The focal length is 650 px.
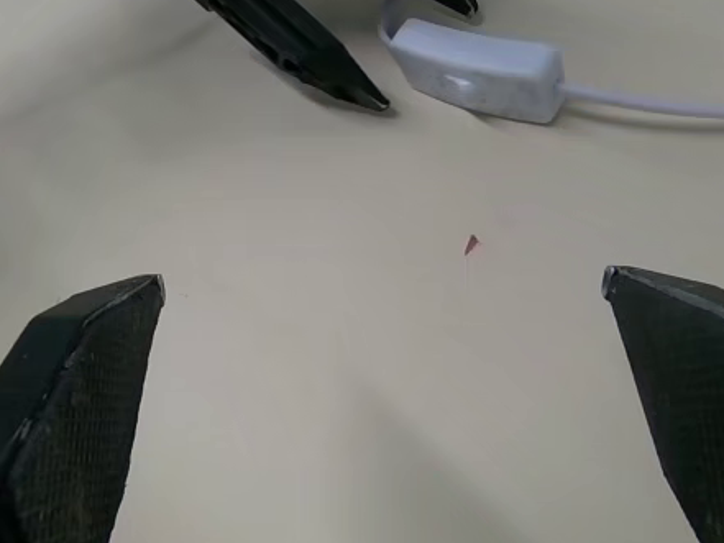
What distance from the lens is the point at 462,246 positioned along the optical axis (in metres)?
0.19

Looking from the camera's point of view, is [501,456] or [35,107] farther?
[35,107]

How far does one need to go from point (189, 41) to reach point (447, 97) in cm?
12.5

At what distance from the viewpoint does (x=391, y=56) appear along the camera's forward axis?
0.769ft

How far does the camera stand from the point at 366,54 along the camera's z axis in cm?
23.9

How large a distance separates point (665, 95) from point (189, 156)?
163 millimetres

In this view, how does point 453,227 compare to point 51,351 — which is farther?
point 453,227

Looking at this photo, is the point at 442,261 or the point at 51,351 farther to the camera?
the point at 442,261

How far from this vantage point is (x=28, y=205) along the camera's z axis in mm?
258

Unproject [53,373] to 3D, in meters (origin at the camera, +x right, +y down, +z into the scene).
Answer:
(-0.032, 0.010, 0.064)

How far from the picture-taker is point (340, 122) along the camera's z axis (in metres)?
0.23

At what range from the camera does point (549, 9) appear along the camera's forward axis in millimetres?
225

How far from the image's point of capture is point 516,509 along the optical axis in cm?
15.0

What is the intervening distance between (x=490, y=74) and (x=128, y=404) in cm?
15.5

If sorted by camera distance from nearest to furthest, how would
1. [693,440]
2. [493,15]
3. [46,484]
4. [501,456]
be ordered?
[46,484] < [693,440] < [501,456] < [493,15]

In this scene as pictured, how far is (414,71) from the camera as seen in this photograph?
0.22 metres

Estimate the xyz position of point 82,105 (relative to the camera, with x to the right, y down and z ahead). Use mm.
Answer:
(-125, -74, 278)

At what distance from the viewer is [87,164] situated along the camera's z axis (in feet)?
0.85

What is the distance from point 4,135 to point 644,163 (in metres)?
0.27

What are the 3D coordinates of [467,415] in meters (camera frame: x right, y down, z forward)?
(0.026, 0.036, 0.166)

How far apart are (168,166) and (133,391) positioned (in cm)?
16.8

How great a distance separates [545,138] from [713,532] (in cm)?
14.2

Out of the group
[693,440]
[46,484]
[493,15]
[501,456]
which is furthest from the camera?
[493,15]
